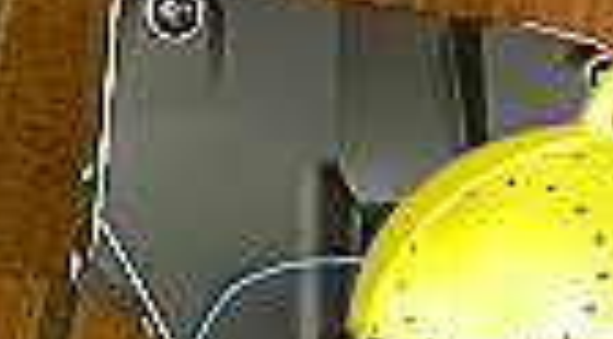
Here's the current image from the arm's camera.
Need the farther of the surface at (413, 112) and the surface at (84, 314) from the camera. the surface at (84, 314)
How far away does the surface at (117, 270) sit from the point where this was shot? 39.5 centimeters
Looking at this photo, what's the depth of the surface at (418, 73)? 60.7 centimeters
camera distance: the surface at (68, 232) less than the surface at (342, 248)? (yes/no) no
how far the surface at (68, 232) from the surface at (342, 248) 42.4 centimeters
